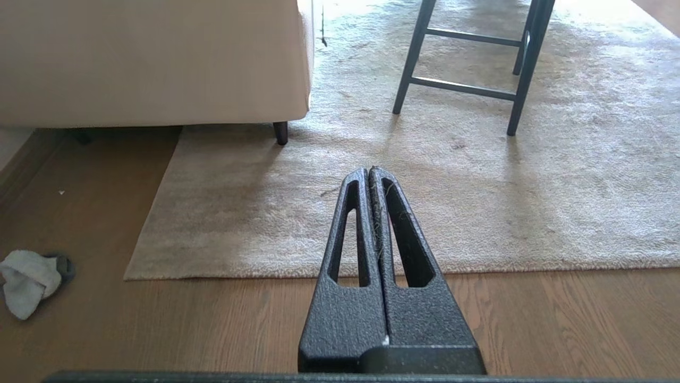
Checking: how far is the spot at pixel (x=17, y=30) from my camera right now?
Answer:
71.4 cm.
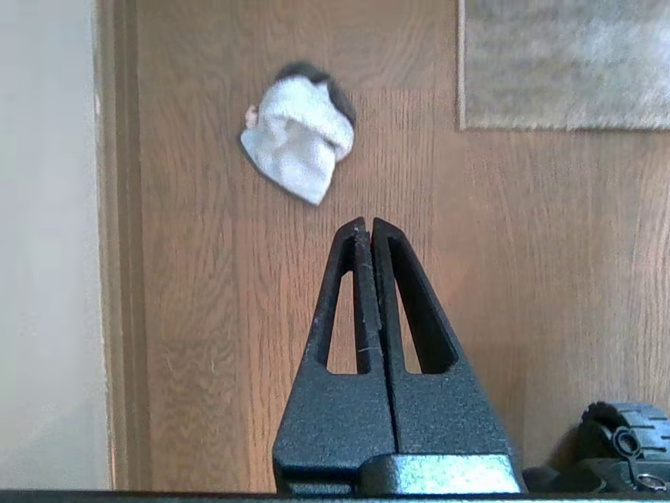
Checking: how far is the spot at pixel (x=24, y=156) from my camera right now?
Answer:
37.4 cm.
